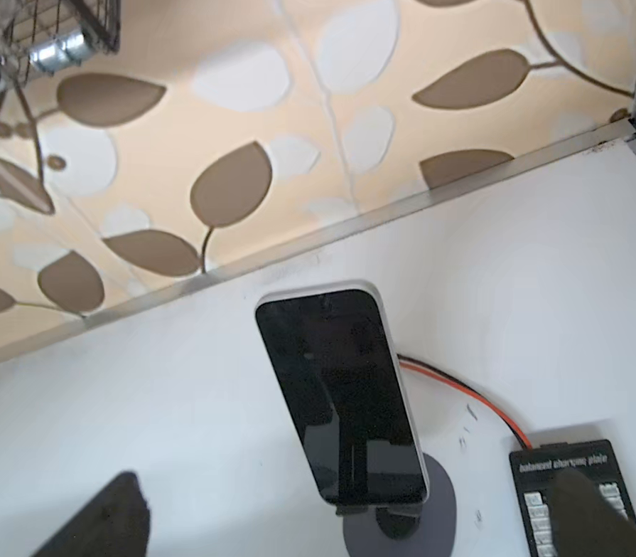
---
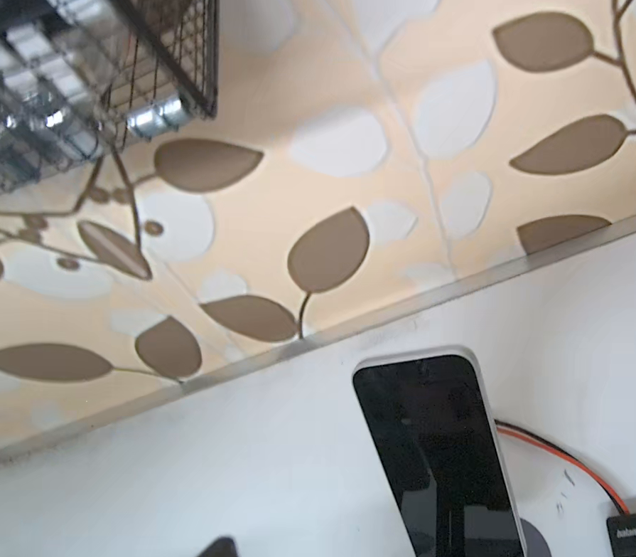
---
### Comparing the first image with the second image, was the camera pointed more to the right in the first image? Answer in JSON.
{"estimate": "yes"}

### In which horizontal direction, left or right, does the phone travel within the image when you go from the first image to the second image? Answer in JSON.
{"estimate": "right"}

